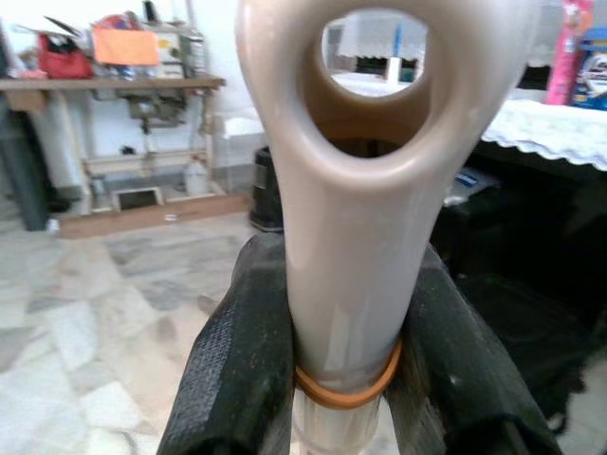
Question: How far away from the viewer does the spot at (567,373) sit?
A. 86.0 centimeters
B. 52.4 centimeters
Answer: A

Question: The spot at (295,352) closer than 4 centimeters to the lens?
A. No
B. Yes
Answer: A

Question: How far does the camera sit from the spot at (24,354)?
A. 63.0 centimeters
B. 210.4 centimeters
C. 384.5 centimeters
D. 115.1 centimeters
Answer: D

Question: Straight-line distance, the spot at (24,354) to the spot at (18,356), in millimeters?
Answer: 14 millimeters

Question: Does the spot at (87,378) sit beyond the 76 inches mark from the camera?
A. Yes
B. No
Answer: B

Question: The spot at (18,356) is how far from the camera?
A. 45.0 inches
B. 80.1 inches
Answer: A

